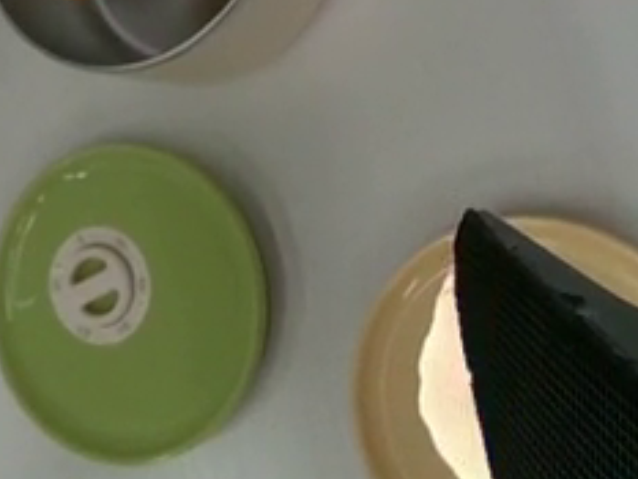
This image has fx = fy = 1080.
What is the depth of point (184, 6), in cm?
39.8
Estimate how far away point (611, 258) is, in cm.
31.7
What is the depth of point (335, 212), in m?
0.368
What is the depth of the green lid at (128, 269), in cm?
38.7
